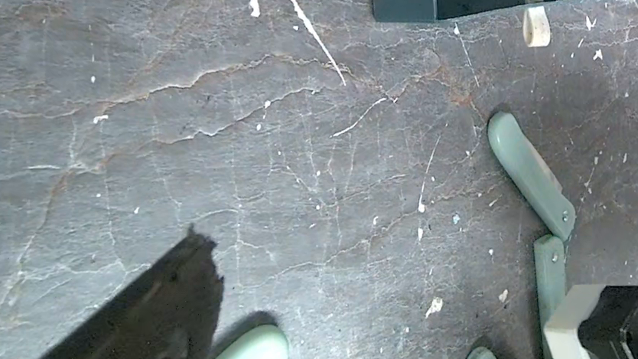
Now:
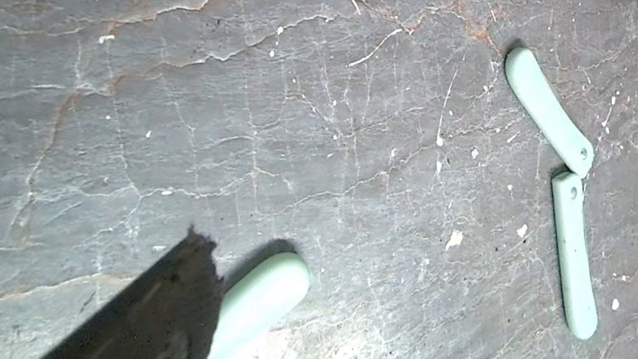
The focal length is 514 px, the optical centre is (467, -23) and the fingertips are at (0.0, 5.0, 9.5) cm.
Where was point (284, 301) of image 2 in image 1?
out of view
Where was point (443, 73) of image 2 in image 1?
[426, 139]
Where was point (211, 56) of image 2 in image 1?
[200, 131]
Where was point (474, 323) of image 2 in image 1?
out of view
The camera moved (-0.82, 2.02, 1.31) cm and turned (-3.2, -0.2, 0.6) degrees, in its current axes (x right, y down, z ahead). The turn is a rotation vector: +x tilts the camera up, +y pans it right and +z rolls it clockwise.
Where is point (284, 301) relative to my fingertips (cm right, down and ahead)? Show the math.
Same point in image 1: out of view, so can't triangulate
Estimated depth ≈ 21.4 cm
Right of the camera ≈ -7.7 cm
Down from the camera ≈ 12.6 cm
From the fingertips = (right, down, depth) - fingertips = (-7.7, 12.6, 21.4) - (0.0, 5.0, 9.5) = (-7.7, 7.6, 11.9) cm
Between the fingers? no
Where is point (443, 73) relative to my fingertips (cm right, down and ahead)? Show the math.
Same point in image 1: (426, 139)
Lens distortion: small, but non-square pixels can throw off triangulation
Estimated depth ≈ 27.8 cm
Right of the camera ≈ -1.3 cm
Down from the camera ≈ 4.8 cm
From the fingertips = (right, down, depth) - fingertips = (-1.3, 4.8, 27.8) - (0.0, 5.0, 9.5) = (-1.3, -0.2, 18.3) cm
Between the fingers? no
